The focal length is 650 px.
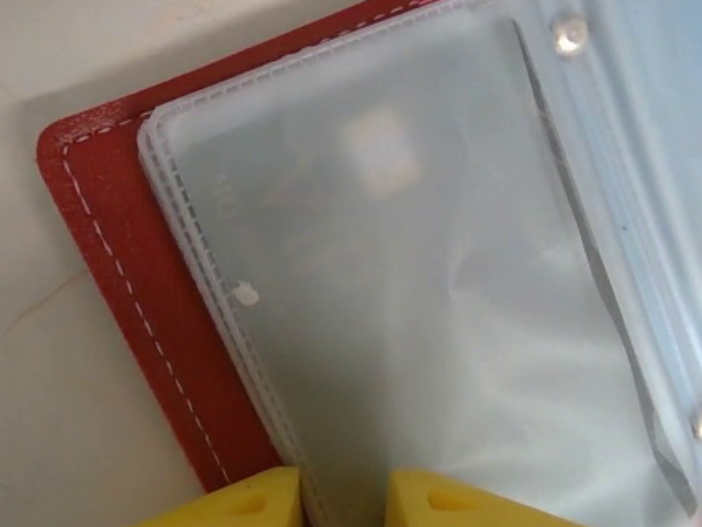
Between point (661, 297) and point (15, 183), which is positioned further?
point (661, 297)

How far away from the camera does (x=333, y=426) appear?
0.318 ft

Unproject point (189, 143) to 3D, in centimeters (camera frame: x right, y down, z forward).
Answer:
(-2.3, -1.7, 9.1)

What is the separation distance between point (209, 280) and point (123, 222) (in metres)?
0.014

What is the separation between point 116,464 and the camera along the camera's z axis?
9.0 centimetres

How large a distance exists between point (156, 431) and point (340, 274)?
35mm

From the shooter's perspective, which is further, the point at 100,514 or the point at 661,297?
the point at 661,297

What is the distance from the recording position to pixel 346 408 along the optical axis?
0.097m

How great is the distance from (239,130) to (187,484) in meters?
0.051

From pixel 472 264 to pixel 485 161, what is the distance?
1.7 centimetres

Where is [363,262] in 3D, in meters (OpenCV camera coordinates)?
(0.002, 0.000, 0.098)

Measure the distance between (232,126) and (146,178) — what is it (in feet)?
0.046

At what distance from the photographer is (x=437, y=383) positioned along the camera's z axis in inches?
3.99

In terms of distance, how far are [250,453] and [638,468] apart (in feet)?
0.218

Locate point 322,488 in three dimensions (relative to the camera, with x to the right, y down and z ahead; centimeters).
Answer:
(-0.4, 3.3, 9.6)

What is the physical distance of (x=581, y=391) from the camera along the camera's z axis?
10.8cm

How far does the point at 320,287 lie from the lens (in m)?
0.096

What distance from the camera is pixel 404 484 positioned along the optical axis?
8.4 centimetres

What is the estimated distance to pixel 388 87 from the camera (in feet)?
0.326

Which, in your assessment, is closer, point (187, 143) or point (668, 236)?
point (187, 143)

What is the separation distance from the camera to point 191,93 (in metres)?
0.092
